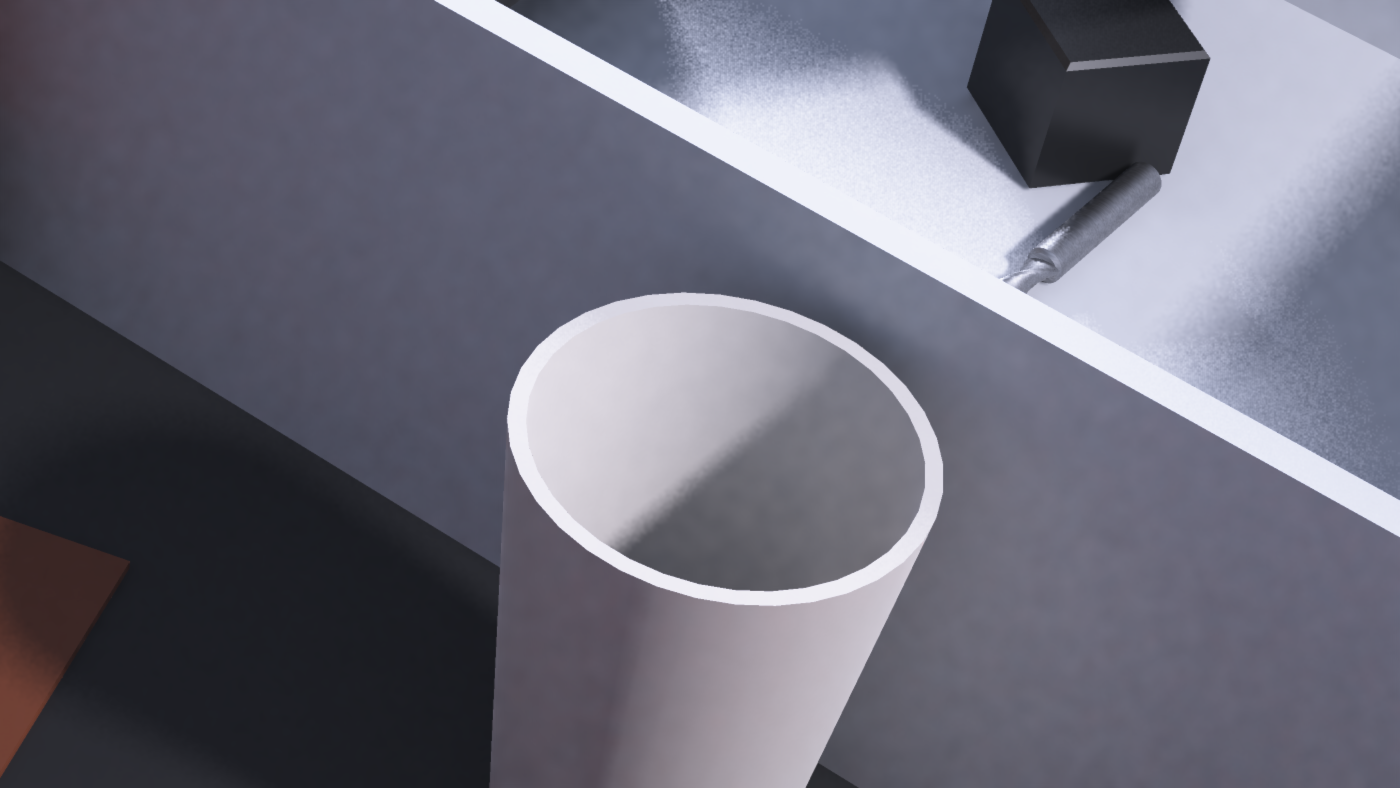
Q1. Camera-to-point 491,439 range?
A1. 64.2 centimetres

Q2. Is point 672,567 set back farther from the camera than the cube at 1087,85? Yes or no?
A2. no

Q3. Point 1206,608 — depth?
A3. 56.4 centimetres

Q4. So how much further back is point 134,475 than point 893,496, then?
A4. 9.9 centimetres

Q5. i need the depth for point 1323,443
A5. 72.6 centimetres

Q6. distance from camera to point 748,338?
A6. 57.2 centimetres

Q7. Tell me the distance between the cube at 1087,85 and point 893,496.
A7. 21.6 centimetres

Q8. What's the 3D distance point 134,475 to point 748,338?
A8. 15.1 centimetres

